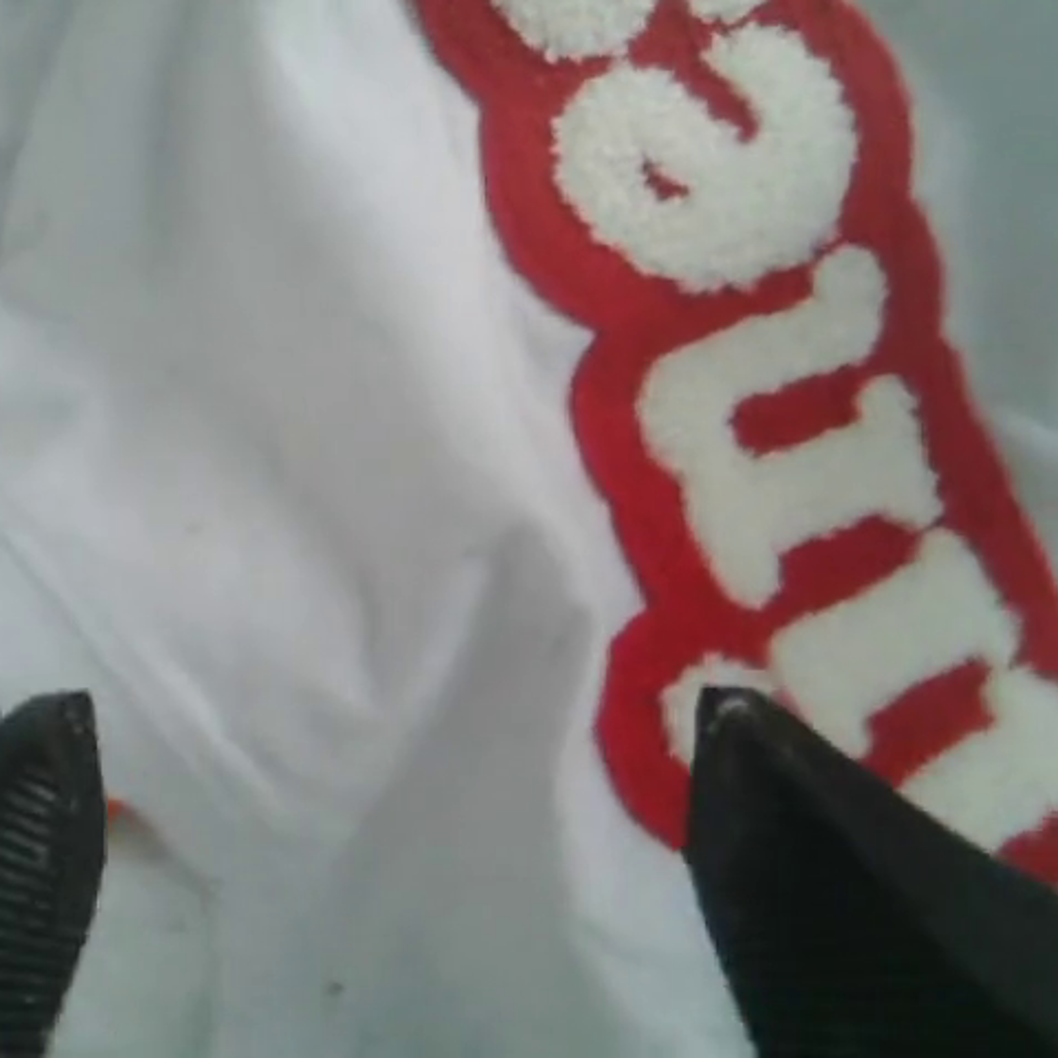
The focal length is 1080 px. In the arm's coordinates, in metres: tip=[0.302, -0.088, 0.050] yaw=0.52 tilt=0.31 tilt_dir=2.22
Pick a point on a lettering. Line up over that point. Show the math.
Lettering: pixel (787, 508)
Spot straight below the gripper: (409, 668)
Offset right in the image ≈ 0.063 m
Offset up in the image ≈ 0.025 m
Image right, in the arm's axes = (cos(yaw), sin(yaw)) = (cos(0.52), sin(0.52)) = (0.868, 0.497)
Image up, in the arm's axes = (-sin(yaw), cos(yaw)) = (-0.497, 0.868)
Move = offset right × image right + offset up × image up = 0.063 × (0.868, 0.497) + 0.025 × (-0.497, 0.868) = (0.042, 0.053) m
Goal = tip + move = (0.302, -0.088) + (0.042, 0.053) = (0.344, -0.035) m
Distance to move = √(0.042² + 0.053²) = 0.068 m
Lined up to begin with (within 0.02 m)? 0.068 ≥ 0.02, so no
